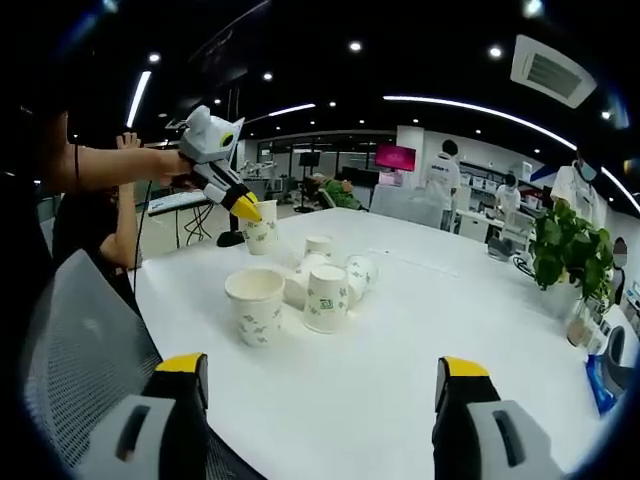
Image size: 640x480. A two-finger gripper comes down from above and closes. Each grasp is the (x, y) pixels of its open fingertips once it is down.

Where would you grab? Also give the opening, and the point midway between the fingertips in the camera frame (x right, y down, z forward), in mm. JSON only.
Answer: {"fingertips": [[221, 302], [290, 296]], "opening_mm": 90, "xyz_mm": [-81, 54, 254]}

